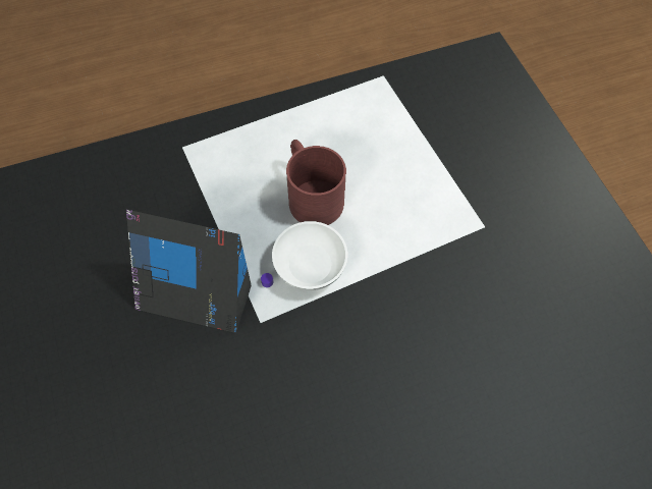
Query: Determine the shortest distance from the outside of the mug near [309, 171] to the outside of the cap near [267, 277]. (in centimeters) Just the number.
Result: 9.0
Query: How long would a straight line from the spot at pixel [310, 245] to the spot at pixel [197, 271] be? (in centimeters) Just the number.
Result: 16.4
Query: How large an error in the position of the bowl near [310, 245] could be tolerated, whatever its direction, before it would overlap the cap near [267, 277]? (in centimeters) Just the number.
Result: 1.3
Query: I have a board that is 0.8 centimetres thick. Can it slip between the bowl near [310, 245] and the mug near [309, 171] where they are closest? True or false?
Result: true
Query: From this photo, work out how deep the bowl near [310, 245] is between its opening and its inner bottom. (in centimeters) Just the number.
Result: 2.8
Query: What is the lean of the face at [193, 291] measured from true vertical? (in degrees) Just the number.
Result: 26
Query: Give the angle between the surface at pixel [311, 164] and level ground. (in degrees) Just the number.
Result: 90
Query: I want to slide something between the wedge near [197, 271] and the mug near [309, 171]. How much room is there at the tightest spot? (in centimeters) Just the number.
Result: 11.2
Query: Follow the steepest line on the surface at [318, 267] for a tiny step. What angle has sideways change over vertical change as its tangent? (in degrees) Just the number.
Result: 90
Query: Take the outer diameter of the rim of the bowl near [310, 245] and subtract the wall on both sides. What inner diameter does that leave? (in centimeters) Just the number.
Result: 9.0
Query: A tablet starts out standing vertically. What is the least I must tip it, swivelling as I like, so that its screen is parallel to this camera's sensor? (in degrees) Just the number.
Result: 62
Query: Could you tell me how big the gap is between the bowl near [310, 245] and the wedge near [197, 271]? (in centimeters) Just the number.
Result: 3.3
